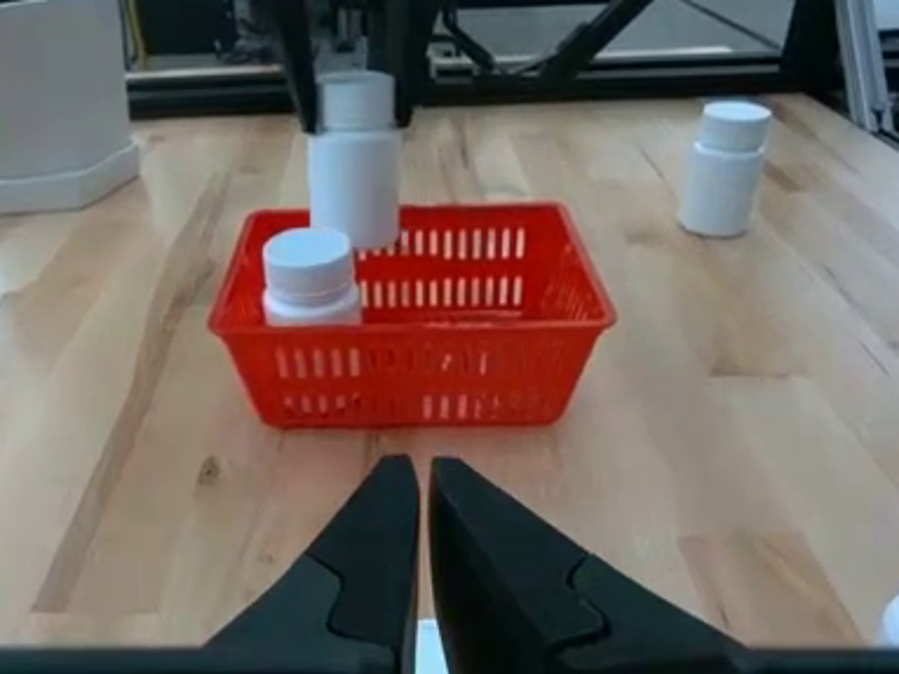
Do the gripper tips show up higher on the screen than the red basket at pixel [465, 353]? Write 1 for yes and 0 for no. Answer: 0.
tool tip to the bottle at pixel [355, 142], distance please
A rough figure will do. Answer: About 23 cm from the bottle at pixel [355, 142].
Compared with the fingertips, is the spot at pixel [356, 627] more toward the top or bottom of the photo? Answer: The spot at pixel [356, 627] is nearer the bottom of the photo than the fingertips.
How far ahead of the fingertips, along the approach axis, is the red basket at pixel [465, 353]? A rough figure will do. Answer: Roughly 18 cm.
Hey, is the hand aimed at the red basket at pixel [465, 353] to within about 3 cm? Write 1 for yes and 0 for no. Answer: 0
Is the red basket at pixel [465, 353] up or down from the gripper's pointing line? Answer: Shift down.
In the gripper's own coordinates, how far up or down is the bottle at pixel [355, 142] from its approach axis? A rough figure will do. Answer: It's 3 cm up in the gripper's frame.
